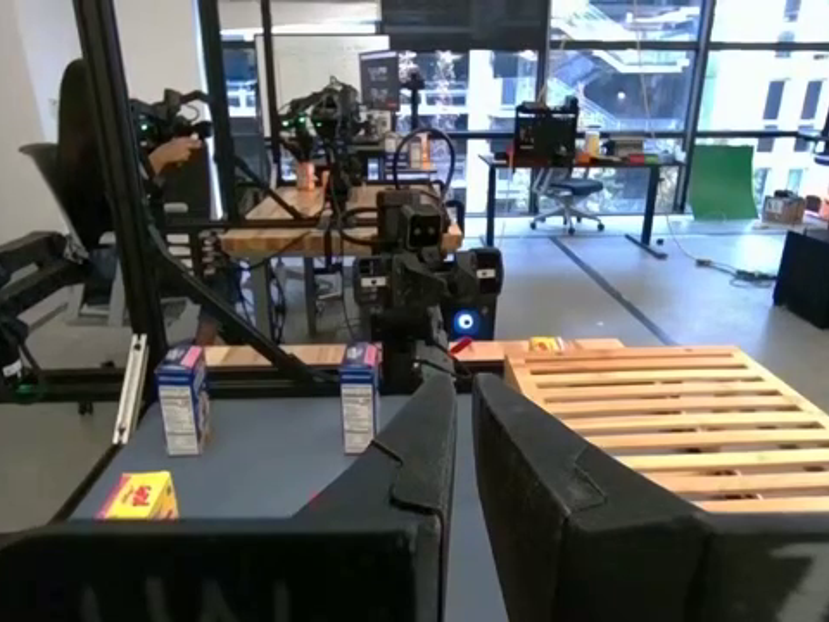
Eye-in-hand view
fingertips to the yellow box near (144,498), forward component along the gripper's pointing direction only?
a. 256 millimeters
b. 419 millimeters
a
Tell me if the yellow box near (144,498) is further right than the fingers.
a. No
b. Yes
a
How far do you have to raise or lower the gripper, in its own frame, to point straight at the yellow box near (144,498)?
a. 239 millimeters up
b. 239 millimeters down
b
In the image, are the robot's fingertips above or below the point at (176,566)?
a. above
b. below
a
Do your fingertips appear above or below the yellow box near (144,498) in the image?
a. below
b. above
b
